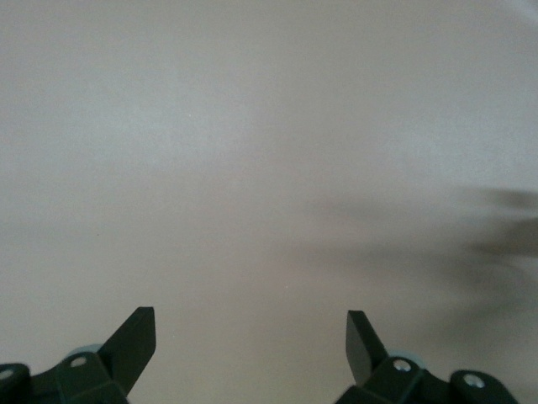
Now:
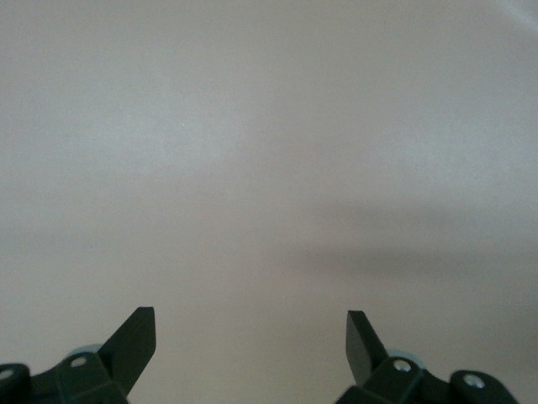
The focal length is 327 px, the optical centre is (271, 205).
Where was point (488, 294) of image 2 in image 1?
[488, 286]
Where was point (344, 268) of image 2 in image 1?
[346, 259]
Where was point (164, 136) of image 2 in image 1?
[170, 127]
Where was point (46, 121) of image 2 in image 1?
[54, 110]
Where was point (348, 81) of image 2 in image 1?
[354, 74]
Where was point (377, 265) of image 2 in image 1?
[378, 256]
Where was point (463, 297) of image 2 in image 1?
[463, 289]
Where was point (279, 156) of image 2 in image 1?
[284, 148]
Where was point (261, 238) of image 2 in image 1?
[266, 229]
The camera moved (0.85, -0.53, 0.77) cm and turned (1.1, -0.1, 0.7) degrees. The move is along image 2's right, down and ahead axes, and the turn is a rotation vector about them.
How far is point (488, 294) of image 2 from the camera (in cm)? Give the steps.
In image 1: (488, 286)
Lens distortion: small
Without the rotation = (488, 286) rotated by (-1.1, 0.1, -0.7) degrees = (491, 290)
Disparity in y = 290 - 294 = -4 px, too small to triangulate
Depth: about 57.9 cm
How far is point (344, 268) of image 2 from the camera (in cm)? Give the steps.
In image 1: (346, 259)
Lens distortion: small
Without the rotation = (346, 259) rotated by (-1.1, 0.1, -0.7) degrees = (348, 265)
Disparity in x = 348 - 344 = 4 px, too small to triangulate
Depth: about 57.5 cm
